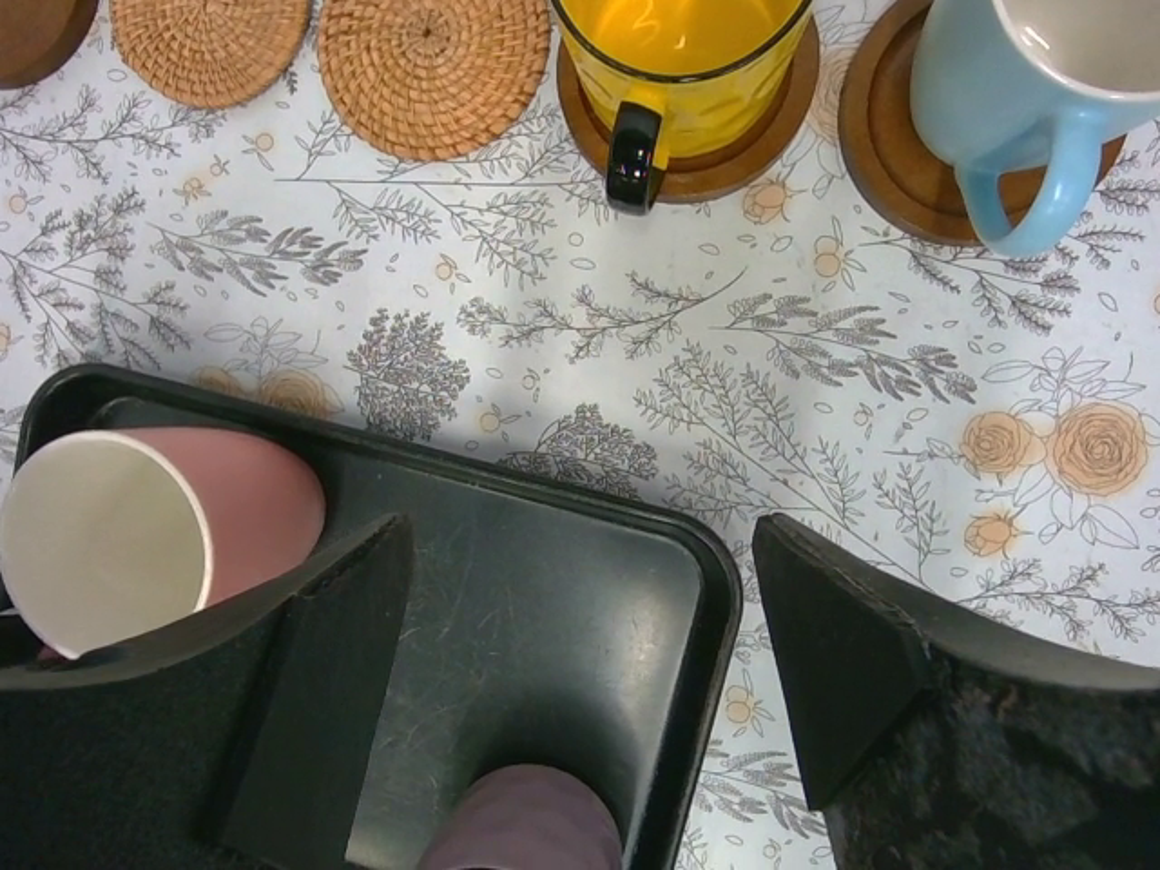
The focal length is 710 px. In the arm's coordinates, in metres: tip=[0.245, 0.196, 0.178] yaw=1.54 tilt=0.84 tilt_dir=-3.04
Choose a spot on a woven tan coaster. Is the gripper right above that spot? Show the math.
Woven tan coaster: pixel (207, 53)
Where the gripper would land: (640, 468)
Error right in the picture ≈ -0.200 m
Error up in the picture ≈ 0.191 m
Picture right, in the arm's axes = (cos(yaw), sin(yaw)) = (cos(1.54), sin(1.54)) = (0.031, 1.000)
Picture up, in the arm's axes = (-sin(yaw), cos(yaw)) = (-1.000, 0.031)
Move = error right * picture right + error up * picture up = -0.200 * (0.031, 1.000) + 0.191 * (-1.000, 0.031) = (-0.197, -0.194) m
Target = tip + move = (0.245, 0.196) + (-0.197, -0.194) = (0.048, 0.002) m
Length of the move = sqrt((-0.197)^2 + (-0.194)^2) = 0.276 m
Lined up (within 0.02 m)? 0.276 >= 0.02, so no
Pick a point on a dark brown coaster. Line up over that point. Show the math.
Dark brown coaster: pixel (908, 185)
Where the gripper would land: (640, 468)
Error right in the picture ≈ 0.110 m
Error up in the picture ≈ 0.118 m
Picture right, in the arm's axes = (cos(yaw), sin(yaw)) = (cos(1.54), sin(1.54)) = (0.031, 1.000)
Picture up, in the arm's axes = (-sin(yaw), cos(yaw)) = (-1.000, 0.031)
Move = error right * picture right + error up * picture up = 0.110 * (0.031, 1.000) + 0.118 * (-1.000, 0.031) = (-0.115, 0.114) m
Target = tip + move = (0.245, 0.196) + (-0.115, 0.114) = (0.130, 0.310) m
Length of the move = sqrt((-0.115)^2 + 0.114^2) = 0.162 m
Lined up before moving (within 0.02 m)? 0.162 >= 0.02, so no
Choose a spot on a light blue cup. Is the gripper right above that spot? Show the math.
Light blue cup: pixel (1024, 82)
Where the gripper would land: (640, 468)
Error right in the picture ≈ 0.113 m
Error up in the picture ≈ 0.117 m
Picture right, in the arm's axes = (cos(yaw), sin(yaw)) = (cos(1.54), sin(1.54)) = (0.031, 1.000)
Picture up, in the arm's axes = (-sin(yaw), cos(yaw)) = (-1.000, 0.031)
Move = error right * picture right + error up * picture up = 0.113 * (0.031, 1.000) + 0.117 * (-1.000, 0.031) = (-0.113, 0.117) m
Target = tip + move = (0.245, 0.196) + (-0.113, 0.117) = (0.132, 0.313) m
Length of the move = sqrt((-0.113)^2 + 0.117^2) = 0.163 m
Lined up (within 0.02 m)? 0.163 >= 0.02, so no
